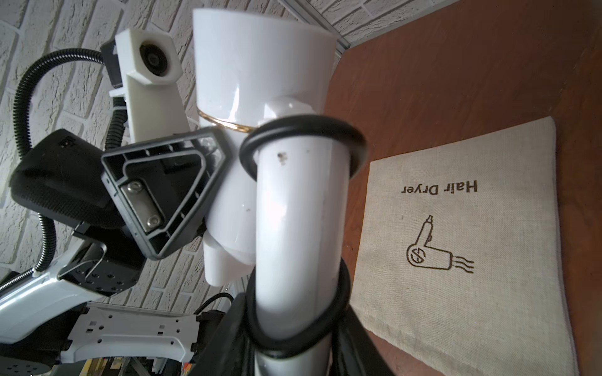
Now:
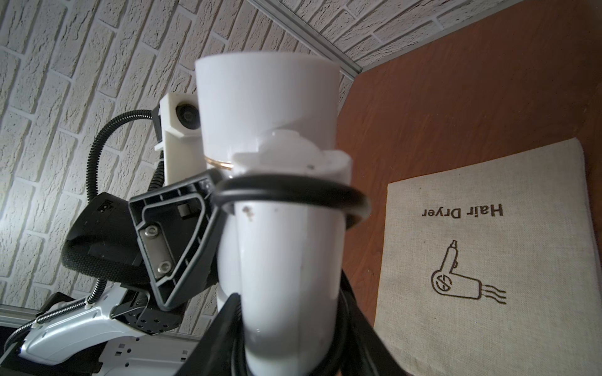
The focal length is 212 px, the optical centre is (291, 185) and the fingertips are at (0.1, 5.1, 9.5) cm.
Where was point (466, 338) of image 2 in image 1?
[435, 305]
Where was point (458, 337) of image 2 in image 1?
[427, 304]
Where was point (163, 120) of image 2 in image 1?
[122, 62]
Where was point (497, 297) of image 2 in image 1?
[465, 267]
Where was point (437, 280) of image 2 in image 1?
[412, 253]
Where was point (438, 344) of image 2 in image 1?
[409, 311]
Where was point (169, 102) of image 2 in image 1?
[130, 39]
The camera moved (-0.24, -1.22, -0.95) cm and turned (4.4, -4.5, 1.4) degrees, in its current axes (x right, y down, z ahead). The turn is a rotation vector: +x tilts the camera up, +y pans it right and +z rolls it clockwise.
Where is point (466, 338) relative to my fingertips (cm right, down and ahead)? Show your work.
Match in image 1: (435, 305)
Lens distortion: small
Corrected for the turn = (435, 305) rotated by (-4.4, 4.5, -1.4) degrees = (473, 332)
Parallax in x = 473 - 466 = 7 px, too small to triangulate
Depth ~ 22.2 cm
Right of the camera ~ 18.4 cm
Down from the camera ~ 15.1 cm
Offset = (right, down, depth) - fingertips = (18.4, 15.1, 22.2) - (0.1, 5.1, 9.5) = (18.3, 10.0, 12.7) cm
Between the fingers? no
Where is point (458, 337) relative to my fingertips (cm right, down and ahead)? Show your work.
Match in image 1: (427, 304)
Lens distortion: small
Corrected for the turn = (427, 304) rotated by (-4.4, 4.5, -1.4) degrees = (463, 330)
Parallax in y = 330 - 337 = -7 px, too small to triangulate
Depth ~ 22.9 cm
Right of the camera ~ 18.1 cm
Down from the camera ~ 15.5 cm
Offset = (right, down, depth) - fingertips = (18.1, 15.5, 22.9) - (0.1, 5.1, 9.5) = (18.0, 10.4, 13.4) cm
Between the fingers? no
